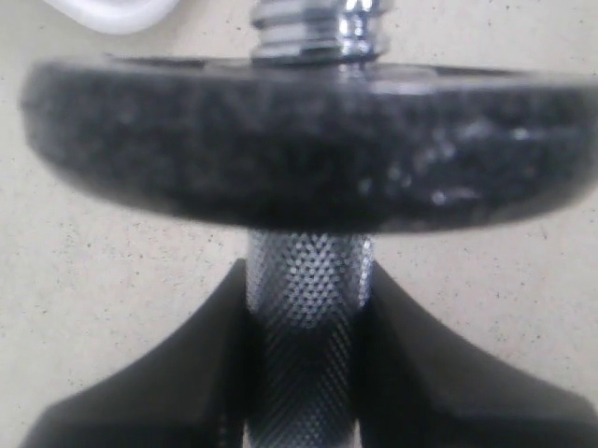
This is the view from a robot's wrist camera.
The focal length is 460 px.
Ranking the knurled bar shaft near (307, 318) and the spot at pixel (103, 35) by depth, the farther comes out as the spot at pixel (103, 35).
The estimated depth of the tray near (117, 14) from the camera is 21 cm.
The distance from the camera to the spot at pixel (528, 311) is 17 cm.
